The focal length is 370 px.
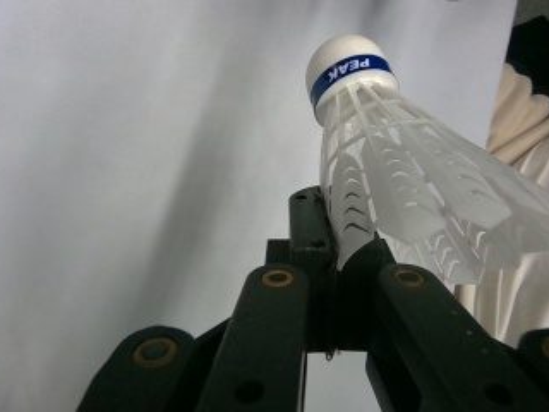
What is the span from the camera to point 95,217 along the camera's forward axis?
0.605ft

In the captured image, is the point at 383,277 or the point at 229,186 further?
the point at 229,186

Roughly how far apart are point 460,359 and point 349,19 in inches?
8.65

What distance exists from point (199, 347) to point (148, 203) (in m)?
0.139

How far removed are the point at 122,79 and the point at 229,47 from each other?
0.059 metres

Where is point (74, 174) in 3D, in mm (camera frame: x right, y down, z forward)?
(-97, -15, 184)

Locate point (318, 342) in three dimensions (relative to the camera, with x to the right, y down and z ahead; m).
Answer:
(0.010, 0.031, 0.084)

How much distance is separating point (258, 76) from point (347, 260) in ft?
0.506

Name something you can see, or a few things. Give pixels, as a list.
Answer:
- white shuttlecock [402, 184]

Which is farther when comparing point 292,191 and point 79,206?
point 292,191

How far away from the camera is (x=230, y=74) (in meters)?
0.205

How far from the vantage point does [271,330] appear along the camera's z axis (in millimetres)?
60

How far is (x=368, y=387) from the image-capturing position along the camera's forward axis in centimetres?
20.7

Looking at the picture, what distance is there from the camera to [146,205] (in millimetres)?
190

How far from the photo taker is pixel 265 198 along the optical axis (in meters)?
0.204

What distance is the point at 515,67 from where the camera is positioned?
0.343 metres

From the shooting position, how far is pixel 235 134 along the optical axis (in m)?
0.203
